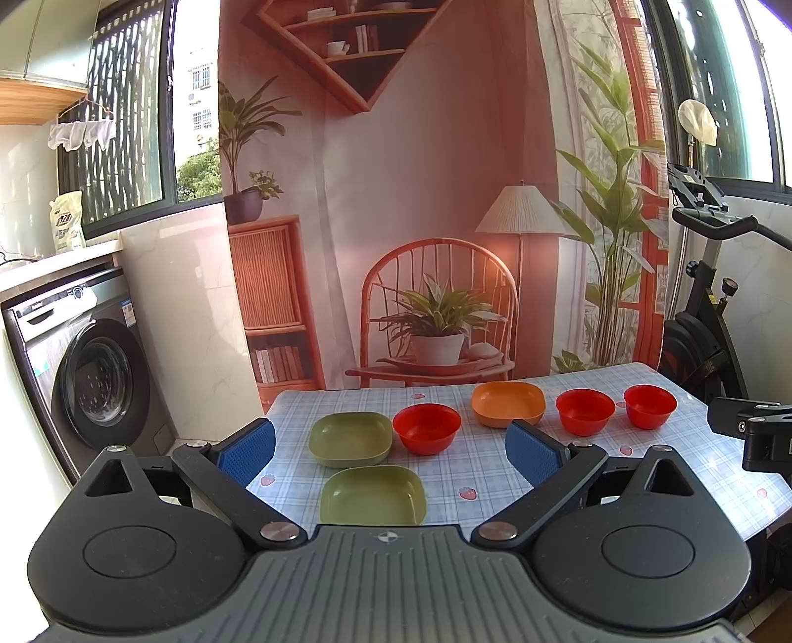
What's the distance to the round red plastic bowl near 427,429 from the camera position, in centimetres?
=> 65.9
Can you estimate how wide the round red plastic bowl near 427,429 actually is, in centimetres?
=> 11.1
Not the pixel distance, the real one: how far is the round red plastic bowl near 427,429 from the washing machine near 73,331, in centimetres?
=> 115.9
